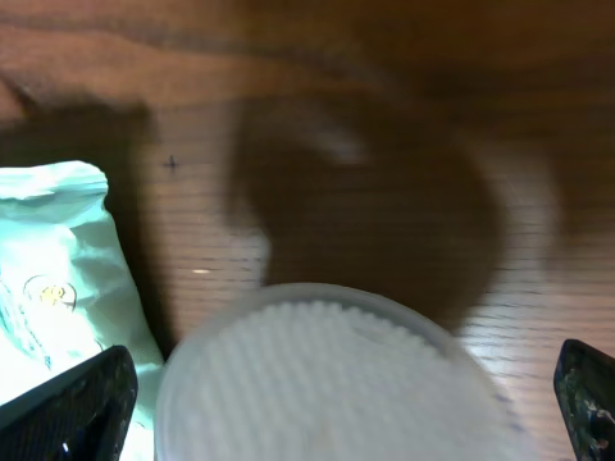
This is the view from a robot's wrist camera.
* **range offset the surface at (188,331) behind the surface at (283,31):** 1.9 in
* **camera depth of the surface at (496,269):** 4.3 in
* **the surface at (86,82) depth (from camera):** 4.8 in
